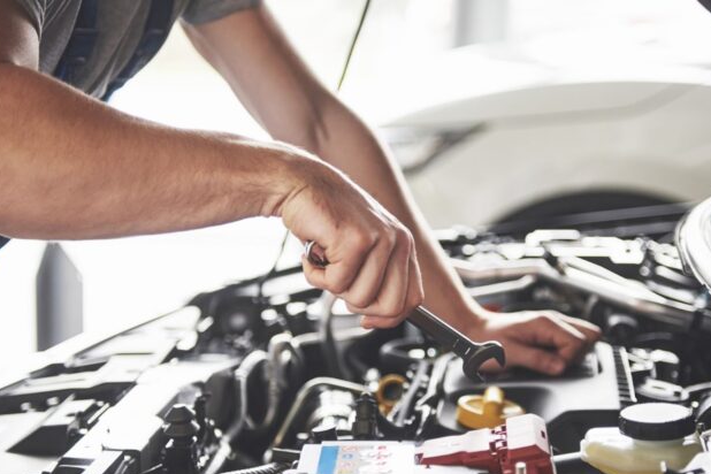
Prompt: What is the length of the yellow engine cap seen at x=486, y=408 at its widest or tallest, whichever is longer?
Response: close to 0.06 m

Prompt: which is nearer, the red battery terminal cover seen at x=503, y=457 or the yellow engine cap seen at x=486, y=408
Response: The red battery terminal cover sits closer.

